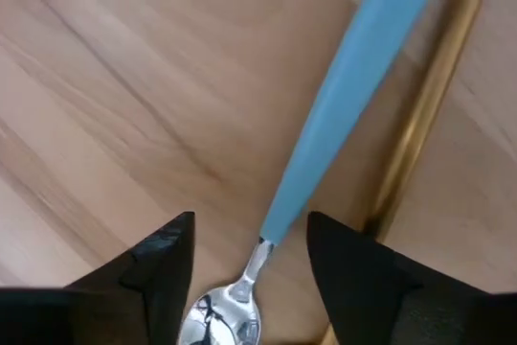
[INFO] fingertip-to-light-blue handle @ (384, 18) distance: 7.4 centimetres
